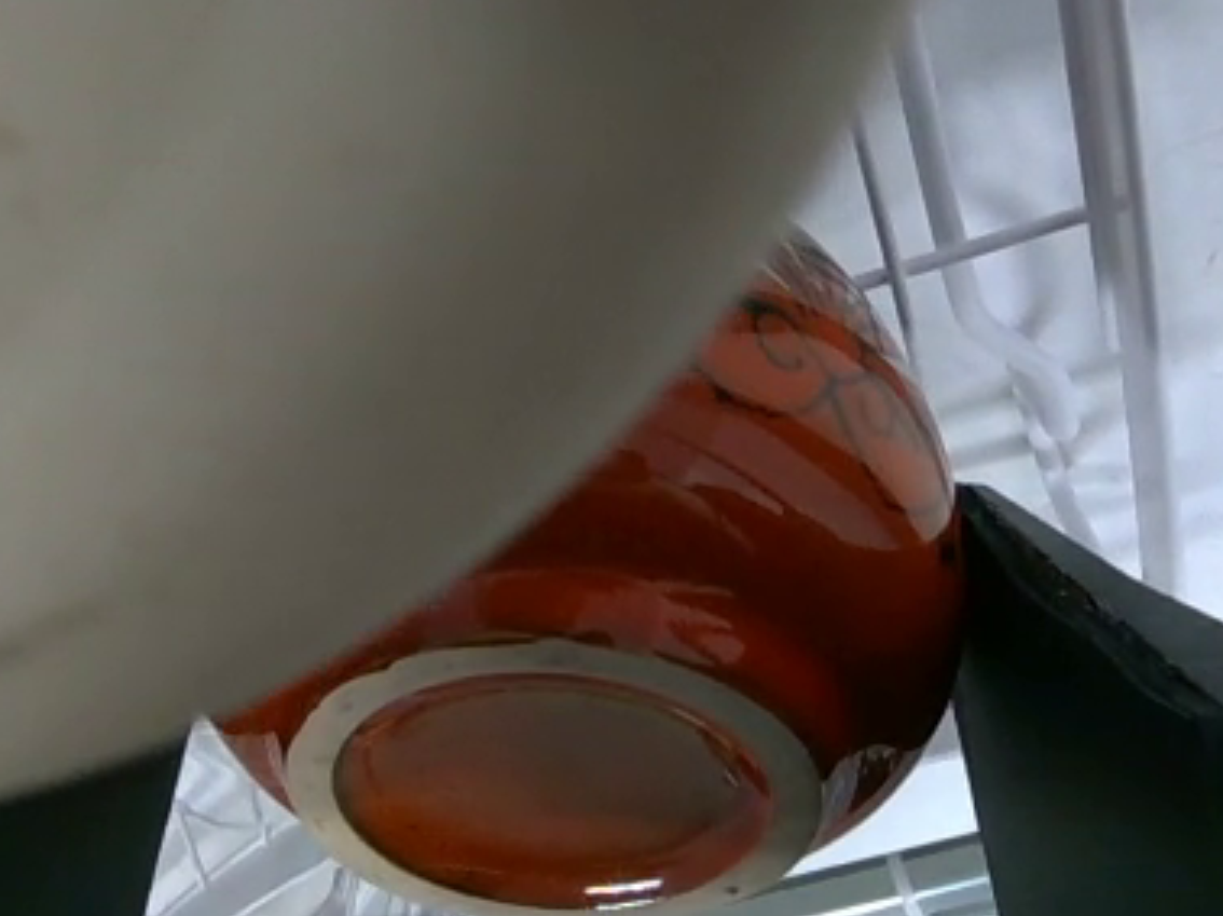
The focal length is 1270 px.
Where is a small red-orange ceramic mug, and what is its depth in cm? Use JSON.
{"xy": [697, 668], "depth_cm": 11.0}
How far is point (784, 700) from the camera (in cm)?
11.3
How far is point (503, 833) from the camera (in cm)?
12.8
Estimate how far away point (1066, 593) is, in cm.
10.7
